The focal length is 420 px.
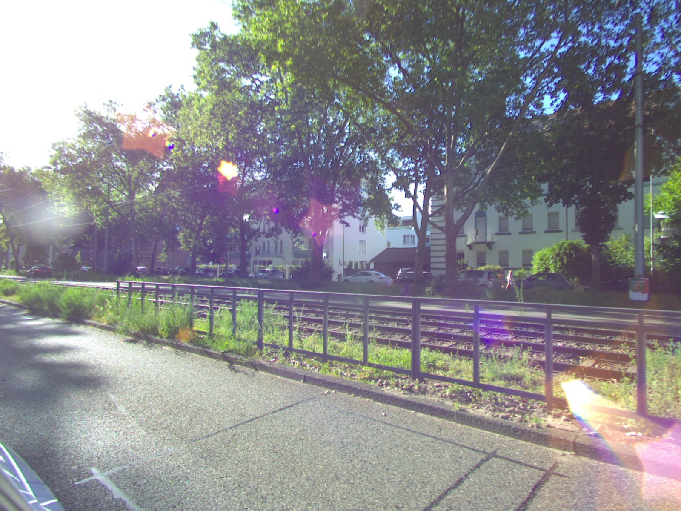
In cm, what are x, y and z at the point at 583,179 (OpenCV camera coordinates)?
(1265, -385, 2173)

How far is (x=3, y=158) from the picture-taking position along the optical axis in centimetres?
7851

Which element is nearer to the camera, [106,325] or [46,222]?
[106,325]

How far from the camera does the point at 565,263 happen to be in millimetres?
32316

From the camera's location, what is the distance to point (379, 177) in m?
39.2

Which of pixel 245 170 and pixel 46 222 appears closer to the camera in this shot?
pixel 245 170

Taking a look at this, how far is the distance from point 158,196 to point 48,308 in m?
41.7

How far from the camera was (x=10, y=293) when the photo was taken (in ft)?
62.1

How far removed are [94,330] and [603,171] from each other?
25261 mm

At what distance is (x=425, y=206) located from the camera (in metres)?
23.3

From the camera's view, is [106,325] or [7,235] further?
[7,235]

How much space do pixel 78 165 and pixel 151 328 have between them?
48.0m

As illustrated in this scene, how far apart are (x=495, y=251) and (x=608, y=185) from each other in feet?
65.1

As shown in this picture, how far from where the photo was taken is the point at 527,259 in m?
39.1

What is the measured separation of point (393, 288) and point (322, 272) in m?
8.77

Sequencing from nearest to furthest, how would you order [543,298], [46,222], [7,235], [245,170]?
[543,298] < [245,170] < [46,222] < [7,235]

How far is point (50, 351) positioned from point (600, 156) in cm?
2670

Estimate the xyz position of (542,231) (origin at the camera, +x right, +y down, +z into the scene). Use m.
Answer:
(18.45, -2.07, 38.11)

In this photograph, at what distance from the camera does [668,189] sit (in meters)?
29.4

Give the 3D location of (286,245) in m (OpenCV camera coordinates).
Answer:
(-7.73, -1.35, 61.62)

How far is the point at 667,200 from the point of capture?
91.5 ft

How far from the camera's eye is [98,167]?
140ft

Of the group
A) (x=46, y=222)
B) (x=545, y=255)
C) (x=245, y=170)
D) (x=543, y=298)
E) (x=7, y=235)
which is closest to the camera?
(x=543, y=298)
